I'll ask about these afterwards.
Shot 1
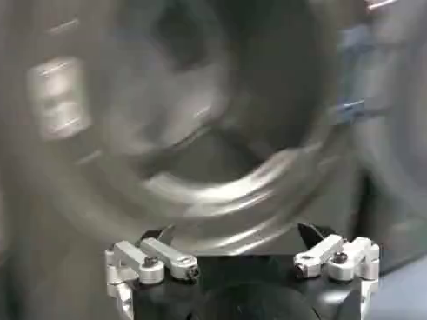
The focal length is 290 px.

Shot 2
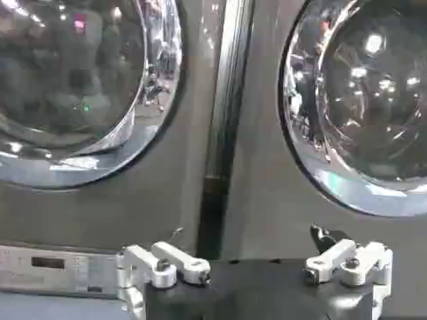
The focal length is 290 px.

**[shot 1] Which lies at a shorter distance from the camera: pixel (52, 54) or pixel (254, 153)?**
The closer one is pixel (52, 54).

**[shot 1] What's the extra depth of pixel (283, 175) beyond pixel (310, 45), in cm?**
7.6 centimeters, approximately.

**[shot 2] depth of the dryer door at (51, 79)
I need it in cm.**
Close to 62.6 centimeters.

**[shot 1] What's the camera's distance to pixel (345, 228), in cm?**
The camera is 72.6 centimeters from pixel (345, 228).

